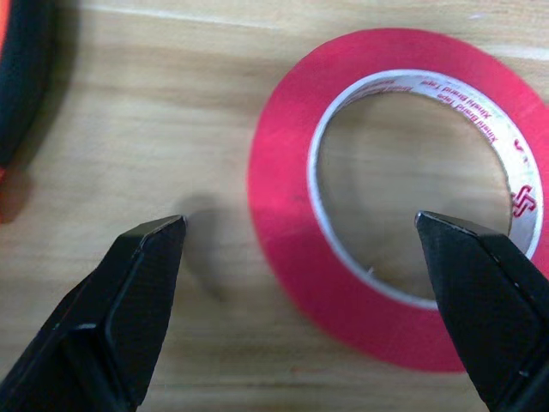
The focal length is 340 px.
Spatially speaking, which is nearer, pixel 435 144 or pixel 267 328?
pixel 267 328

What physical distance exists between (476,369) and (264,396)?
0.06 metres

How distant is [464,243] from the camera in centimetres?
7.8

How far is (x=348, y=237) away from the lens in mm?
109

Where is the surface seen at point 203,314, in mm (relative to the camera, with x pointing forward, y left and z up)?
(99, 19, -32)

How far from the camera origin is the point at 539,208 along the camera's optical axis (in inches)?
4.35

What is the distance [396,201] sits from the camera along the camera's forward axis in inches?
4.50

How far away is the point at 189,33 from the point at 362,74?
0.208ft

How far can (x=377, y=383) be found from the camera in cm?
9.6

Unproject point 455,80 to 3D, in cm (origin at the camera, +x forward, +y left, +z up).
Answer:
(11.8, -6.6, 4.5)

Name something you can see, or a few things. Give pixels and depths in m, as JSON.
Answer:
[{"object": "red tape", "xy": [283, 207], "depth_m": 0.103}]

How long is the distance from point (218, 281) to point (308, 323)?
3.0cm

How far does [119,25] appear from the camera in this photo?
118mm

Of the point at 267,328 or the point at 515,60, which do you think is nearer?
the point at 267,328

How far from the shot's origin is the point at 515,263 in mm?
67

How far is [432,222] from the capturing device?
9.0cm

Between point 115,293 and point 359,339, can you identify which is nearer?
point 115,293

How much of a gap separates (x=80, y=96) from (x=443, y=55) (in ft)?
0.42
